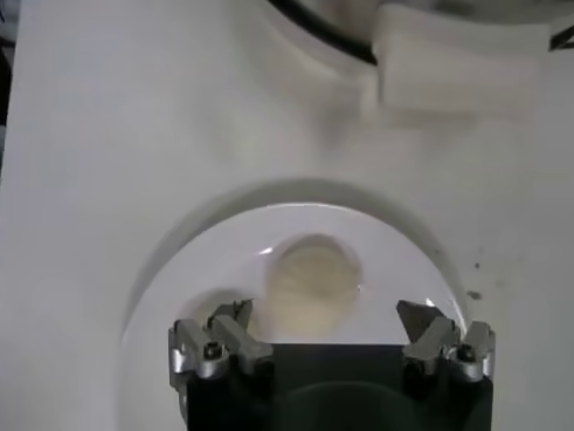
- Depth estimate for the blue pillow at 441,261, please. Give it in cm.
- Not in view.
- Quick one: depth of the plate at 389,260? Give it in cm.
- Approx. 34.7cm.
